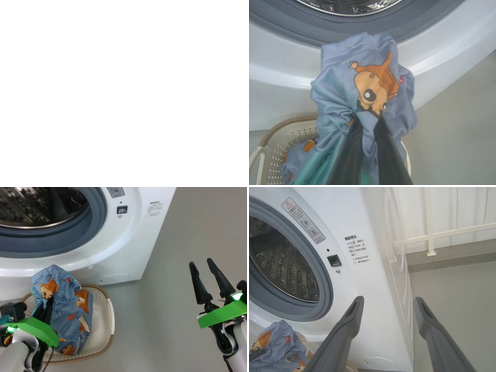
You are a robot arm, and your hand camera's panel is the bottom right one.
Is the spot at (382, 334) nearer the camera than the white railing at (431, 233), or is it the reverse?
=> the spot at (382, 334)
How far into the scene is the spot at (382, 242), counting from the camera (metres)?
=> 0.188m
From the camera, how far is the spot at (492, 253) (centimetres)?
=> 62.9cm
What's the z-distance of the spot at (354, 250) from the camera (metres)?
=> 0.183m
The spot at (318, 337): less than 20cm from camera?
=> no
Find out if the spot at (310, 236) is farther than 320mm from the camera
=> no
